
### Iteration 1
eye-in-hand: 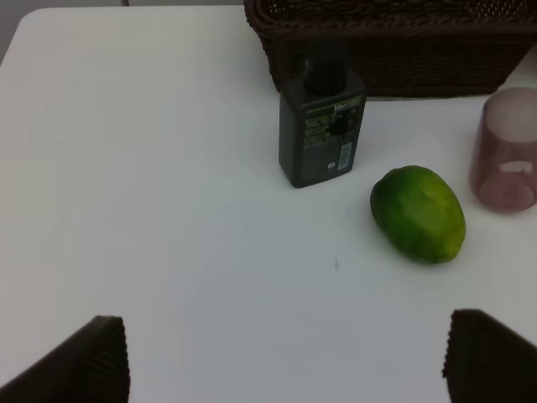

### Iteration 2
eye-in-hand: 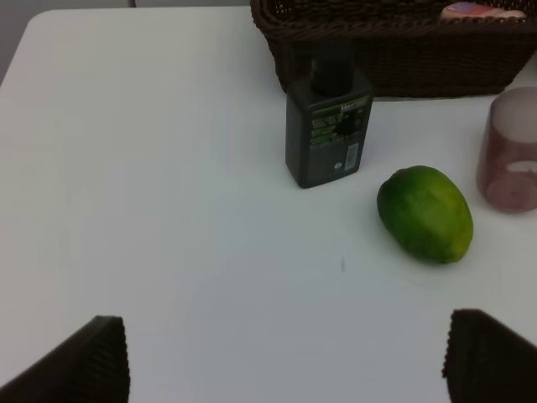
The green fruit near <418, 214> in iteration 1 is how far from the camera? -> The depth is 329 mm.
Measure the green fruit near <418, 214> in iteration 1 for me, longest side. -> Probably 72 mm.
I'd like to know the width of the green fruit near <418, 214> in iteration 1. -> Close to 51 mm.
